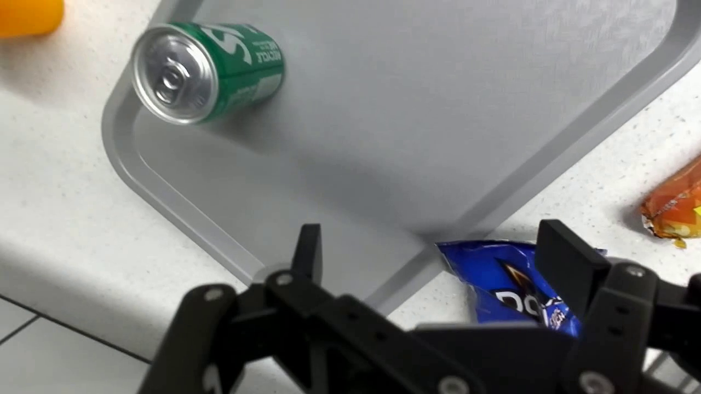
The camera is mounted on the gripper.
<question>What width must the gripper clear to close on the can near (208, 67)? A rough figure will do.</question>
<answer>5 centimeters</answer>
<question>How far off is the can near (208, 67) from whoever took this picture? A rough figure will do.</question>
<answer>22 centimeters</answer>
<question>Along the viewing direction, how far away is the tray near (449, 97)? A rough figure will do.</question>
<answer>30 centimeters</answer>
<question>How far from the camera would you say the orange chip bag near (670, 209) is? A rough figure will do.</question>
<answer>29 centimeters</answer>
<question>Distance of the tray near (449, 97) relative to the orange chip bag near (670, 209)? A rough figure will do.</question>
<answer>18 centimeters</answer>
